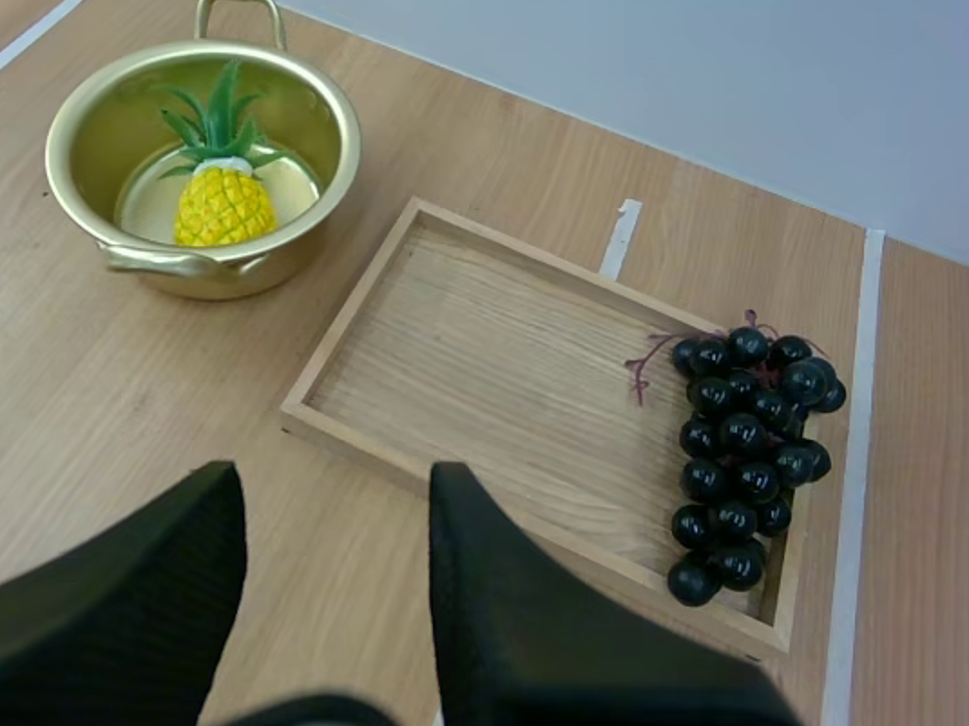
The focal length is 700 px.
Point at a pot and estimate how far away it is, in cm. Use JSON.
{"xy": [111, 142], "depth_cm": 41.0}
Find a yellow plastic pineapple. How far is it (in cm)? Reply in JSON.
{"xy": [223, 205], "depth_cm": 37.8}
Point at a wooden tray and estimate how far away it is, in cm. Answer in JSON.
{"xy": [477, 350], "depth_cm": 39.9}
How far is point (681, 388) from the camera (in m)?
0.398
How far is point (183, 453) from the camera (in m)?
0.360
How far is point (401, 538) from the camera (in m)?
0.346
